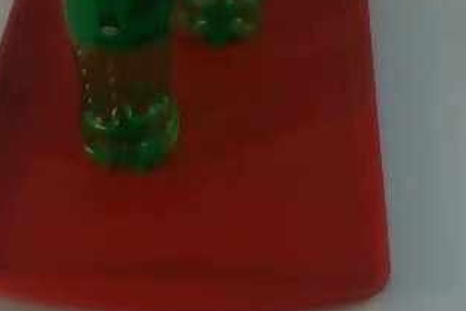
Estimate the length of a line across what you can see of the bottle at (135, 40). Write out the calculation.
Actual size ≈ 5.4 cm
Edge pixels: (73, 43), (170, 39)
Size in pixels = √((170 − 73)² + (43 − 39)²) = 97 px
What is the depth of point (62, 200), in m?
0.56
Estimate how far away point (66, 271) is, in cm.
52.0
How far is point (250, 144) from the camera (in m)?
0.59
